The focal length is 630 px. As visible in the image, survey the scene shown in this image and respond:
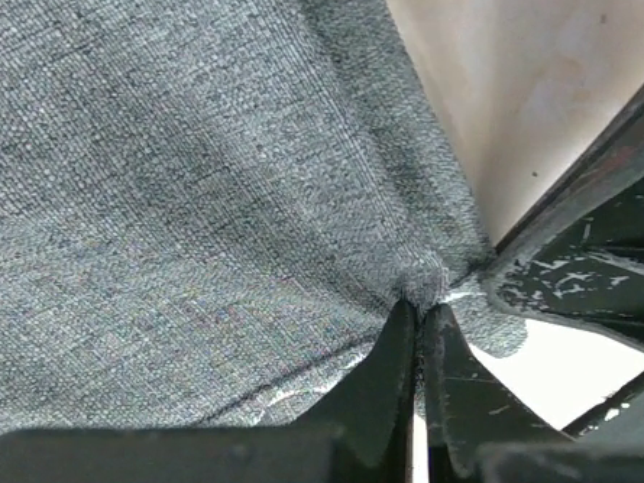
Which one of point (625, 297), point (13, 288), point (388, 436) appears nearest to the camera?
point (388, 436)

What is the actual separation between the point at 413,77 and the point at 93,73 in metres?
0.063

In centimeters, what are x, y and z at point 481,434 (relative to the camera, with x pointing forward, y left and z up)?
(7.3, -1.9, -2.3)

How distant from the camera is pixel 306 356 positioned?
6.86 inches

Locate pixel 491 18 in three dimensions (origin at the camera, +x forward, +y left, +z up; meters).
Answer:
(0.131, -0.037, 0.049)

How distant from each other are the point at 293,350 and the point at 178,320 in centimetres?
3.2

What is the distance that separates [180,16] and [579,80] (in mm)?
89

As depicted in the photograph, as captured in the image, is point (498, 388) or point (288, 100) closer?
point (498, 388)

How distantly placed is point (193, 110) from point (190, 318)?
0.053 metres

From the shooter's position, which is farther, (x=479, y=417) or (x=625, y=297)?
(x=625, y=297)

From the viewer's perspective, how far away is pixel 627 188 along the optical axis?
0.102 metres

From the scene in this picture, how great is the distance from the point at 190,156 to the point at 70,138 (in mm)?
23

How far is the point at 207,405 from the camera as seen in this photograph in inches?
6.91

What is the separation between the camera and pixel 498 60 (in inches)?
5.35

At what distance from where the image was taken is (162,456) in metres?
0.035

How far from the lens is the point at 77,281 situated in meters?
0.148

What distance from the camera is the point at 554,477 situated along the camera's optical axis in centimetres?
3.1

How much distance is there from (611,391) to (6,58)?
18.1 centimetres

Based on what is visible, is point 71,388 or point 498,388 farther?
point 71,388

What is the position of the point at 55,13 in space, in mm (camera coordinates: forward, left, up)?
(123, 48, 42)

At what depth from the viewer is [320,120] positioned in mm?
137

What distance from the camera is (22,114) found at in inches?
5.12

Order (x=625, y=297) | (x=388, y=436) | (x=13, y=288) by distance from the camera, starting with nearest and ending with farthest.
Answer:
(x=388, y=436) → (x=625, y=297) → (x=13, y=288)
